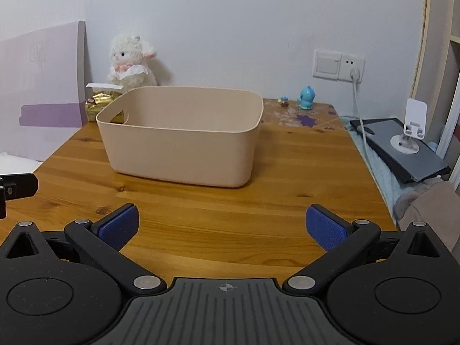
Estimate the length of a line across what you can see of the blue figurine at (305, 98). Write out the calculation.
Real size ≈ 7.4 cm
Edges: (303, 109), (309, 85)
Size in pixels = √((309 − 303)² + (109 − 85)²) = 25 px
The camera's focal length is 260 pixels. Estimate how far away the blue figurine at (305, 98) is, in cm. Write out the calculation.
Distance from the camera = focal length × real size ÷ size in pixels = 260 × 7.4 ÷ 25 = 77.0 cm
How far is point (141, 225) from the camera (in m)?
0.375
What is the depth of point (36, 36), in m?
0.744
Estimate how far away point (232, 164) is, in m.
0.414
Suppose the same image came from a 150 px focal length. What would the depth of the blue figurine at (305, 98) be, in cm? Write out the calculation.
Distance from the camera = focal length × real size ÷ size in pixels = 150 × 7.4 ÷ 25 = 44.4 cm
